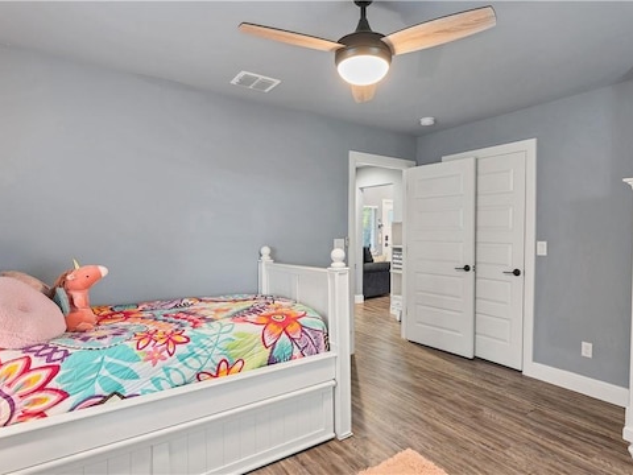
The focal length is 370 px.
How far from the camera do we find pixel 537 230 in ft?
10.5

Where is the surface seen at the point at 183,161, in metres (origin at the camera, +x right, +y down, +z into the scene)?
(-1.01, -0.58, 2.88)

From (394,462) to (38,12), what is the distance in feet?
9.85

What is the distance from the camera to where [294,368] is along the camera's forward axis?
6.91 feet

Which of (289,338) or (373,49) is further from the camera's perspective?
(289,338)

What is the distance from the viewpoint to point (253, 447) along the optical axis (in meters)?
2.01

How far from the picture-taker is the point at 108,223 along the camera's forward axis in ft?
8.57

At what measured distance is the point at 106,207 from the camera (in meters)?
2.61

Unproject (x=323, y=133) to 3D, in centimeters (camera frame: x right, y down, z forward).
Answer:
(7, -100, 360)

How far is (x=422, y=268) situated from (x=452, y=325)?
2.17ft

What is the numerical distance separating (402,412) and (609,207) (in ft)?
7.13

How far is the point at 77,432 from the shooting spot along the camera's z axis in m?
1.57

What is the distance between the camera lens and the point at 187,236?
2.90 m

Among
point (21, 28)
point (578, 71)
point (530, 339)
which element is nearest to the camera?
point (21, 28)

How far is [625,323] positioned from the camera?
2.66 metres

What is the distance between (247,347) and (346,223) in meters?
2.05

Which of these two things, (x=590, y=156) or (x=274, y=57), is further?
(x=590, y=156)

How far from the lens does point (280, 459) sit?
6.78 ft

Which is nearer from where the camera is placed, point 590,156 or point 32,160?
point 32,160

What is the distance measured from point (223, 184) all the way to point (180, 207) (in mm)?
398

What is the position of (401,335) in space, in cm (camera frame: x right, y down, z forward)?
(101, 116, 437)

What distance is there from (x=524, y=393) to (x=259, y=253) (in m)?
2.40

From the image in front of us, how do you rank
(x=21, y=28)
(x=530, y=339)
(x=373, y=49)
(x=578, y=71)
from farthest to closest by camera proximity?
(x=530, y=339)
(x=578, y=71)
(x=21, y=28)
(x=373, y=49)
